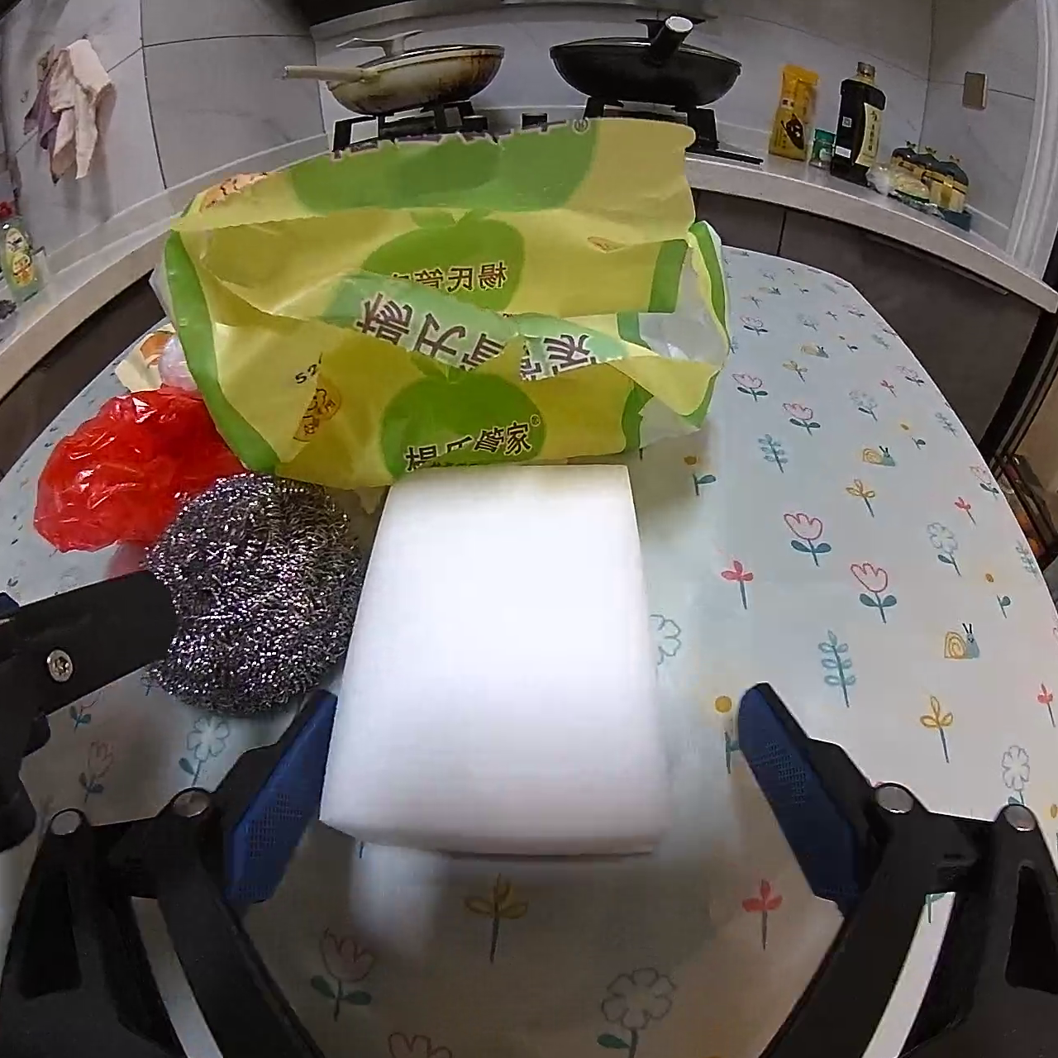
How wide must the gripper open to fit around the white sponge block?
6.9 centimetres
What's the distance from my viewpoint to the white sponge block?
11.0 centimetres
